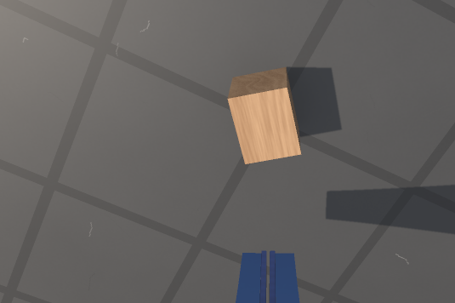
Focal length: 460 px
Q: Would the tool's pointing direction hit within 0.033 meters of the block at pixel [264, 116]?
A: Yes B: No
A: B: No
Q: Give the lateral move that would center the gripper on the spot at pixel [8, 244].
A: left 0.10 meters B: right 0.10 meters
A: A: left 0.10 meters
Q: To center the spot at pixel [98, 14] on the gripper's axis, what sideways and vertical motion is required?
A: left 0.05 meters, then down 0.07 meters B: right 0.05 meters, then down 0.07 meters C: right 0.05 meters, then up 0.07 meters D: left 0.05 meters, then up 0.07 meters
A: D: left 0.05 meters, then up 0.07 meters
